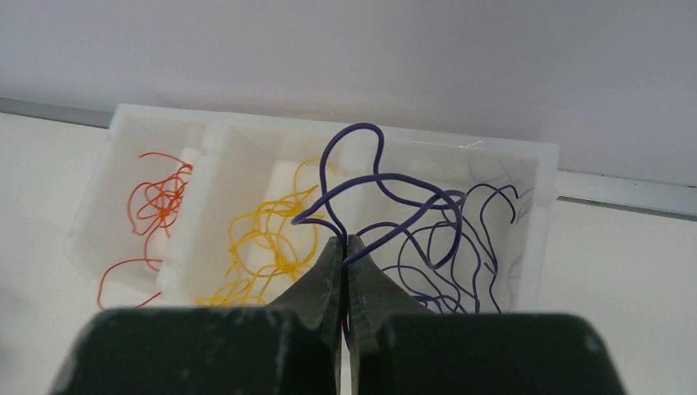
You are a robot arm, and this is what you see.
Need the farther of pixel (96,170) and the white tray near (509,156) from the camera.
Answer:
pixel (96,170)
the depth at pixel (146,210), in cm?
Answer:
36cm
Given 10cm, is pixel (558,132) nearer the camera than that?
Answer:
no
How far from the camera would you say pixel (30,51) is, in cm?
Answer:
32cm
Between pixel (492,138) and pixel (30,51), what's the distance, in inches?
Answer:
16in
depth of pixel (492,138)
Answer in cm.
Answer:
22cm
